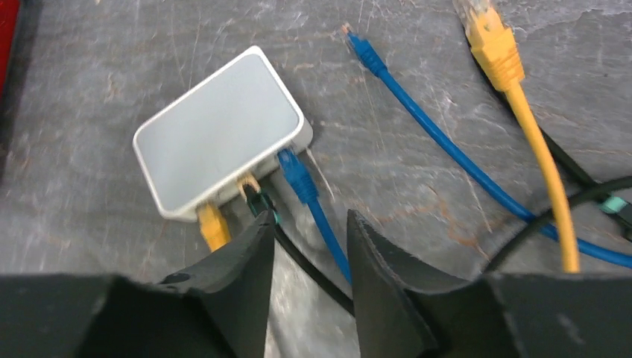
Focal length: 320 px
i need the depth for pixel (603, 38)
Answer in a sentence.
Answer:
The distance between the lens and pixel (603, 38) is 18.3 centimeters.
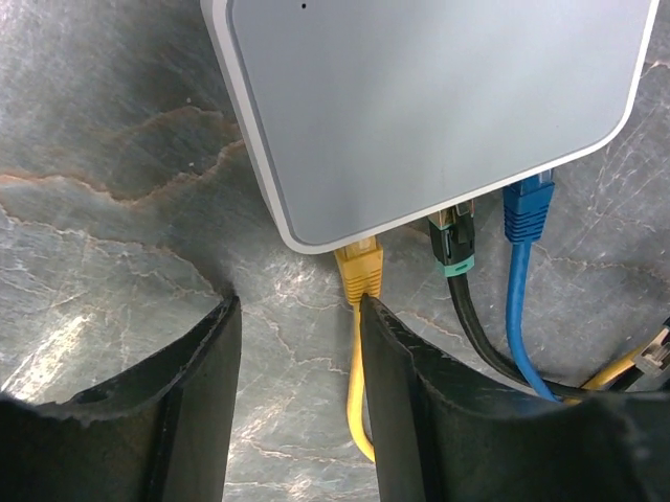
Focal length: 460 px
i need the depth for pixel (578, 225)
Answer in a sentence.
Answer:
The distance between the lens and pixel (578, 225) is 18.8 centimeters.
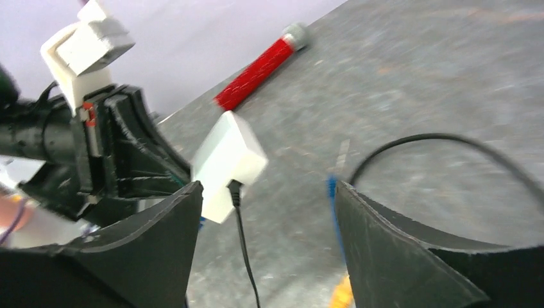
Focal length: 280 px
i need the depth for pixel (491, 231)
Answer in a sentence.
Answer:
The distance between the lens and pixel (491, 231) is 23.4 centimeters.
